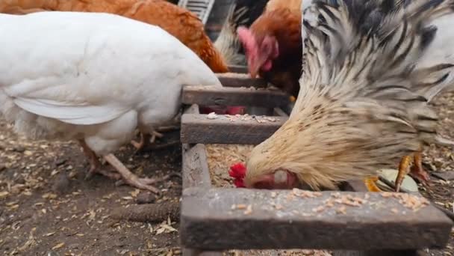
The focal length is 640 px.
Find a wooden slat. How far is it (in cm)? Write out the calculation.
Position in the image: (305, 221)
Edge pixels: (182, 217), (451, 226)
Size in the image = sqrt((451 - 182)^2 + (226 - 217)^2) = 269 px
Actual size: about 24.0 cm
Depth = focal length * actual size / size in the image = 640 * 24.0 / 269 = 57.1 cm
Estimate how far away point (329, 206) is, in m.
0.582
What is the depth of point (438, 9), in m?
0.767
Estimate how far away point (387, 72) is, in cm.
75.4
